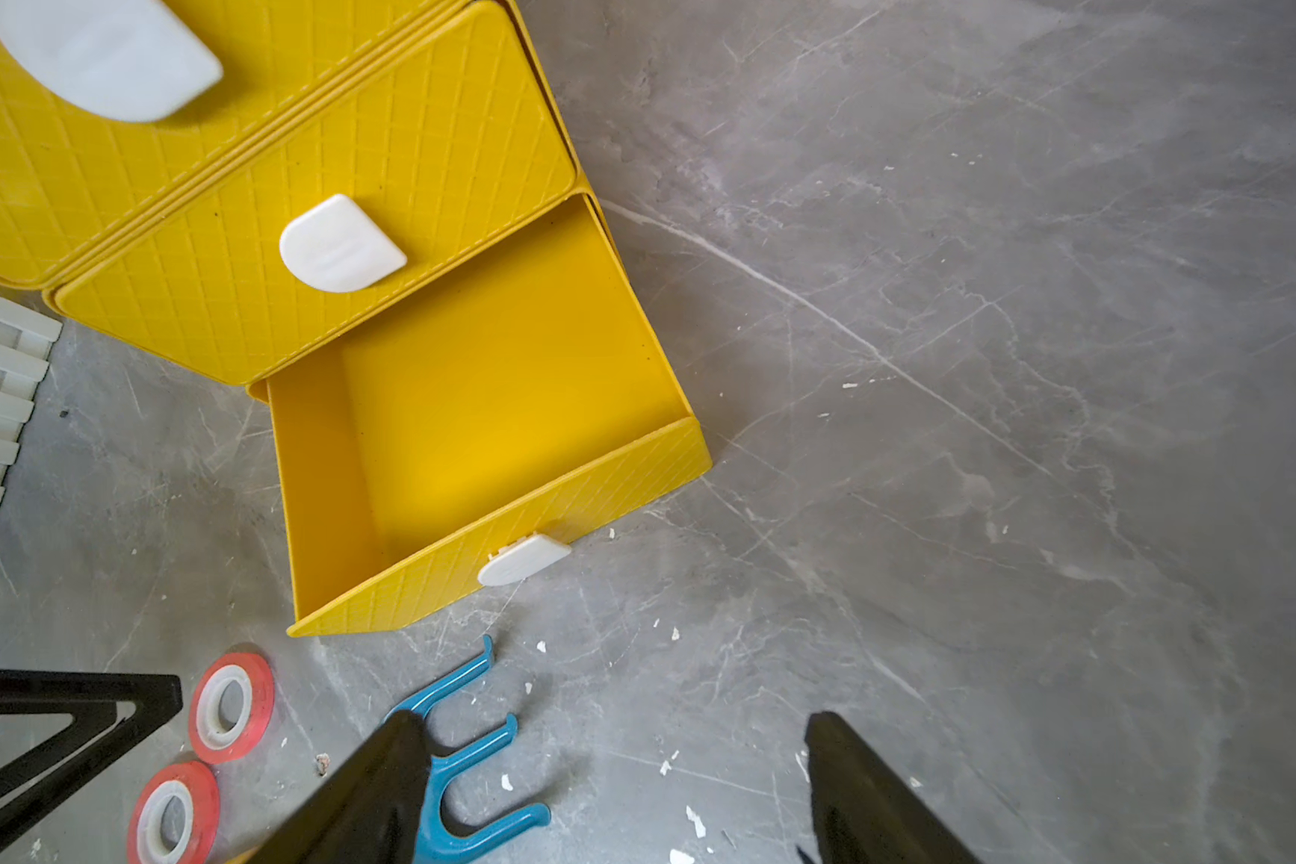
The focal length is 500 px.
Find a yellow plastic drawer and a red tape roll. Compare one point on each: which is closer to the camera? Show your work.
Yellow plastic drawer: at (438, 141), depth ≈ 17.6 cm
Red tape roll: at (224, 741), depth ≈ 27.1 cm
Compare the depths: 17.6 < 27.1
Answer: yellow plastic drawer
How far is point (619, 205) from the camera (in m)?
0.301
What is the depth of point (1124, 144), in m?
0.226
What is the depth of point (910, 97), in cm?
26.5
